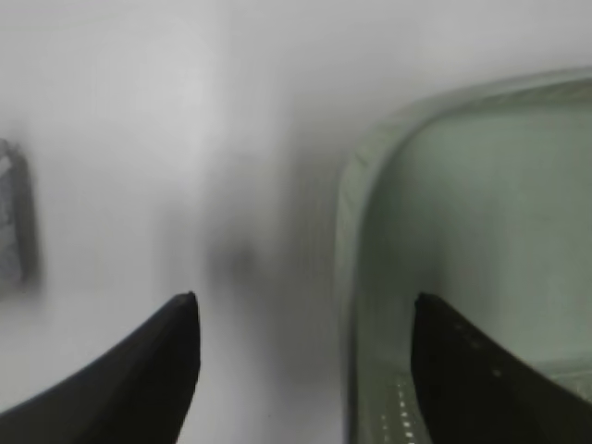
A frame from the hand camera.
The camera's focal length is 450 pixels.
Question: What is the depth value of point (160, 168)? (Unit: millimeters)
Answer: about 189 mm

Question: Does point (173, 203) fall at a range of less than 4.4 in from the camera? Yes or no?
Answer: no

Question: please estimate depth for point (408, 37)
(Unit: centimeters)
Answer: about 18.5 cm

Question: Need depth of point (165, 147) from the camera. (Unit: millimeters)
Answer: about 187 mm

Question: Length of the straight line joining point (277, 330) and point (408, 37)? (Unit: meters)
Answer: about 0.138 m

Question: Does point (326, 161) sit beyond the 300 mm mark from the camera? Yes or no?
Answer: no

